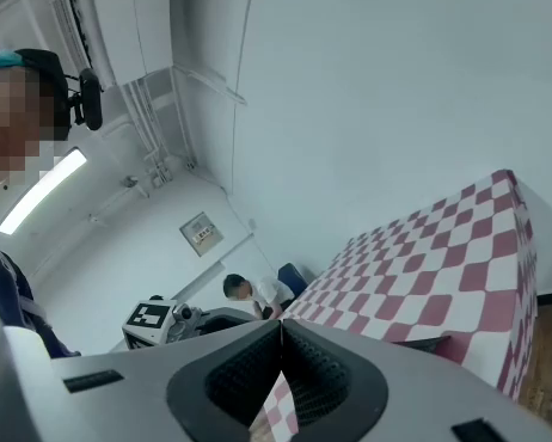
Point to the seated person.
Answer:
(240, 286)

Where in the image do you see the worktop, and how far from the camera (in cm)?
(439, 262), 37.9 cm

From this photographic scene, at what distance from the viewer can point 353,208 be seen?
1073 millimetres

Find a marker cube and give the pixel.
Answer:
[151,314]

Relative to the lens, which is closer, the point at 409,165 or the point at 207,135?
the point at 409,165

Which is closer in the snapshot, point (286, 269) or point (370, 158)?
point (370, 158)

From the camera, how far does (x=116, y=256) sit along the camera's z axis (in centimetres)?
217.3

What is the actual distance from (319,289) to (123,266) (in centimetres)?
279.0

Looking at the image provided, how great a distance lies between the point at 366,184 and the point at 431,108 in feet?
1.614

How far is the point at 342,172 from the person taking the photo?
977 millimetres

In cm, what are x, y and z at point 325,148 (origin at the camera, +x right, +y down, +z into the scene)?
(27.7, -41.1, 96.5)

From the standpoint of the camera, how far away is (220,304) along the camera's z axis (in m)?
2.386

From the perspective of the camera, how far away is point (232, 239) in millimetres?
2713

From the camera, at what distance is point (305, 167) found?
118.4 centimetres

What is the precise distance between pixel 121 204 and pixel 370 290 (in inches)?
131.22

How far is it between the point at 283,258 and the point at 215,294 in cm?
111.5

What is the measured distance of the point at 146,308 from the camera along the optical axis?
0.701ft

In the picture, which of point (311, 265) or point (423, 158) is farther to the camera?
point (311, 265)

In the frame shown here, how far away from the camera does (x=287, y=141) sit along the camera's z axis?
116.0 cm

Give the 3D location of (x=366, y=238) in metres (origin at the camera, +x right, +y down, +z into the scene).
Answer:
(0.543, 0.101, 1.009)
